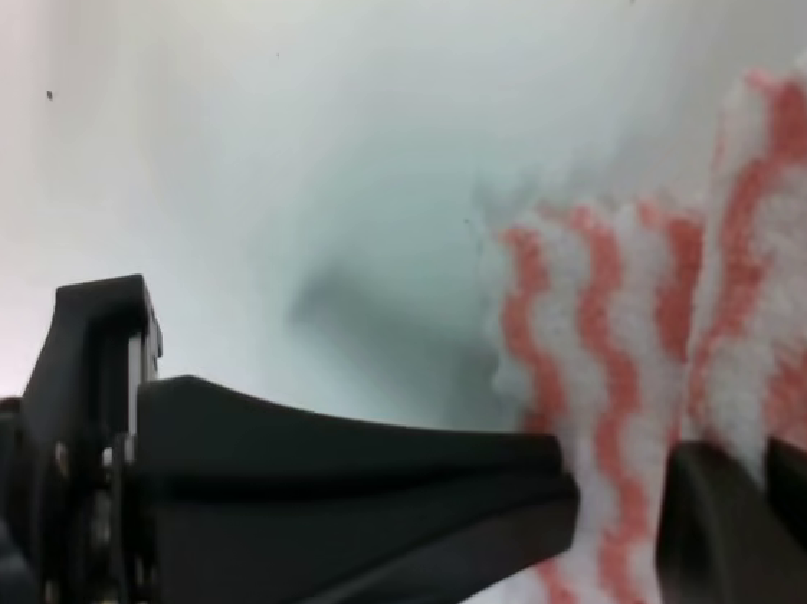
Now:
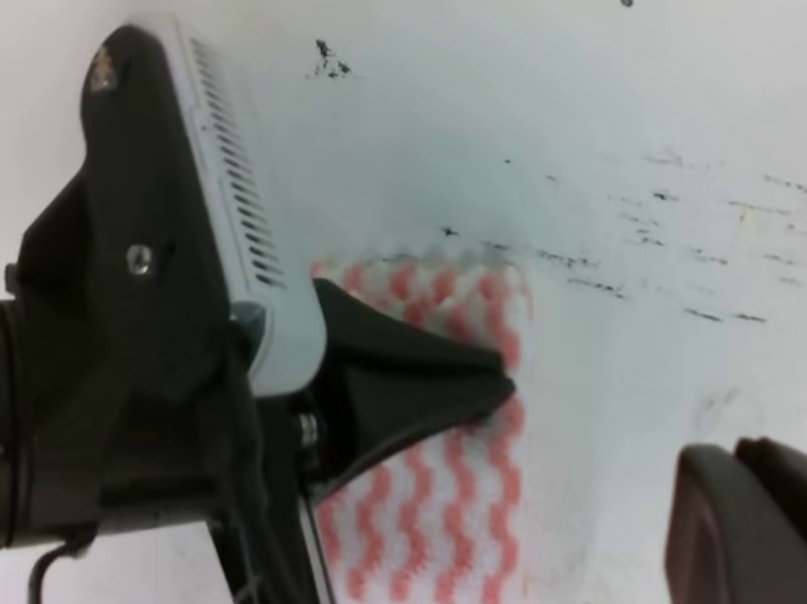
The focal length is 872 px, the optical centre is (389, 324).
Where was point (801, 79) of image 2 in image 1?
out of view
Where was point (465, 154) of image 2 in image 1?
out of view
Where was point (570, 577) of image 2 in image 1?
out of view
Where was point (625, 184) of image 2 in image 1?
out of view
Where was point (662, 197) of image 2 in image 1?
out of view
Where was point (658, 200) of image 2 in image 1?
out of view
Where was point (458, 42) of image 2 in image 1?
out of view
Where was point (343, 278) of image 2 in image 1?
[737, 365]
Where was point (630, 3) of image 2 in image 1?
out of view
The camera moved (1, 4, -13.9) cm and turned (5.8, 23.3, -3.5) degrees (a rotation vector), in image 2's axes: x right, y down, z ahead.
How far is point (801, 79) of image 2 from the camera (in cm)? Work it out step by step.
In image 1: out of view, so can't triangulate
Depth: about 26.9 cm
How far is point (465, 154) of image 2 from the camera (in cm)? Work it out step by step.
In image 1: out of view, so can't triangulate
Depth: about 29.0 cm
